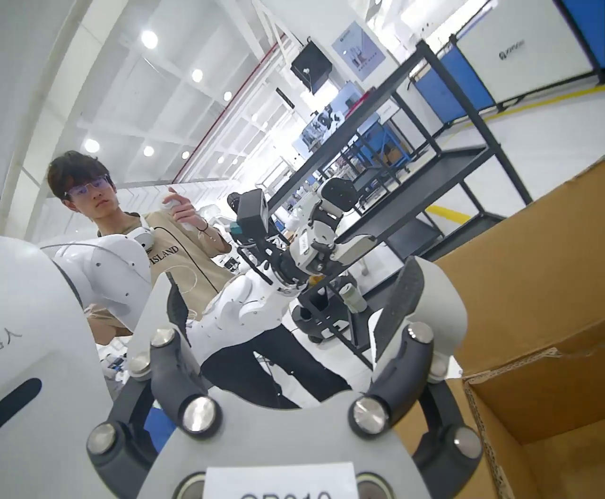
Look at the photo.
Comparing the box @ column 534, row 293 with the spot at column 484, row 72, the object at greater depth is the spot at column 484, row 72.
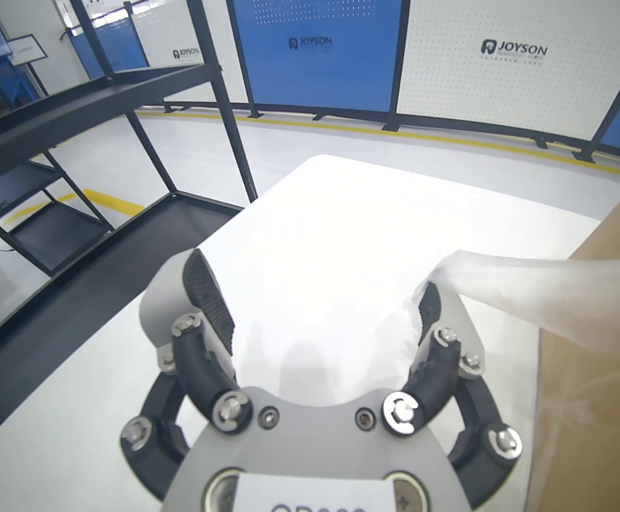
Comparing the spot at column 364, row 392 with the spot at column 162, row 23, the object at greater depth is the spot at column 162, row 23.
